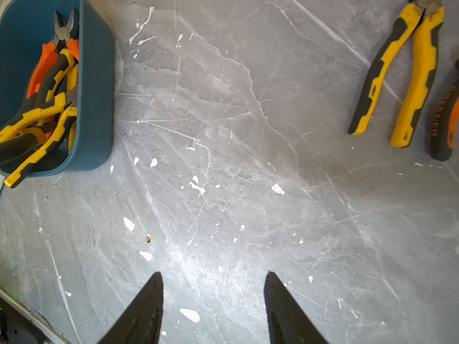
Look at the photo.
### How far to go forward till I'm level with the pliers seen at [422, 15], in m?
Close to 0.168 m.

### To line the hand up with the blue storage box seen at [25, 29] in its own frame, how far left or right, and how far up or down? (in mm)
It's 285 mm to the left and 139 mm up.

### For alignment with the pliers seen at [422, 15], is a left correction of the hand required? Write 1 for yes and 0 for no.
0

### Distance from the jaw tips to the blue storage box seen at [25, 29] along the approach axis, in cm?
That'd be 29.1 cm.

